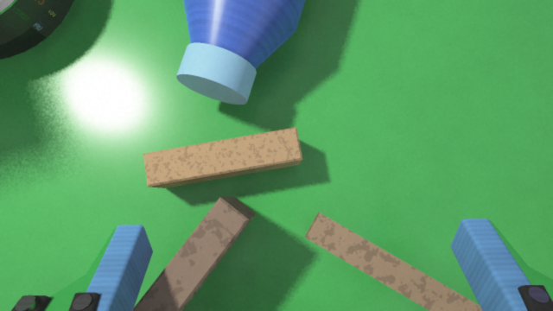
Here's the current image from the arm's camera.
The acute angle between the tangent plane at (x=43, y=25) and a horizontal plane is 90 degrees.
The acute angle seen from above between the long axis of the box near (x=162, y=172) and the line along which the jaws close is 9 degrees.
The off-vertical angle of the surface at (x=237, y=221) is 90 degrees.
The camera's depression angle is 83 degrees.
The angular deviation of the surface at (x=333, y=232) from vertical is 90 degrees.
